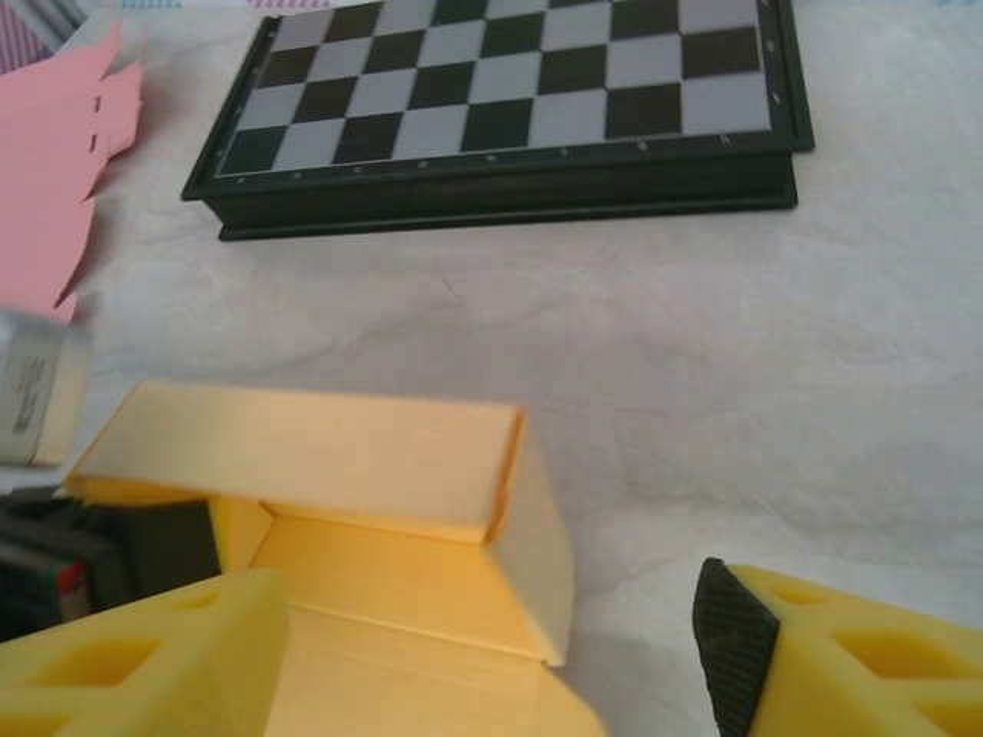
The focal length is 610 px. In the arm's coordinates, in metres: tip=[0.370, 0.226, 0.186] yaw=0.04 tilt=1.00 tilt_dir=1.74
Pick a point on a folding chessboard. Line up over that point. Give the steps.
Folding chessboard: pixel (507, 92)
Spot straight below the gripper: (584, 672)
Gap right in the image ≈ -0.012 m
Gap up in the image ≈ 0.298 m
Image right, in the arm's axes = (cos(yaw), sin(yaw)) = (cos(0.04), sin(0.04)) = (0.999, 0.040)
Image up, in the arm's axes = (-sin(yaw), cos(yaw)) = (-0.040, 0.999)
Move = gap right × image right + gap up × image up = -0.012 × (0.999, 0.040) + 0.298 × (-0.040, 0.999) = (-0.024, 0.297) m
Target = tip + move = (0.370, 0.226) + (-0.024, 0.297) = (0.346, 0.523) m
Length of the move = √((-0.024)² + 0.297²) = 0.298 m
Already lined up (within 0.02 m)? 0.298 ≥ 0.02, so no
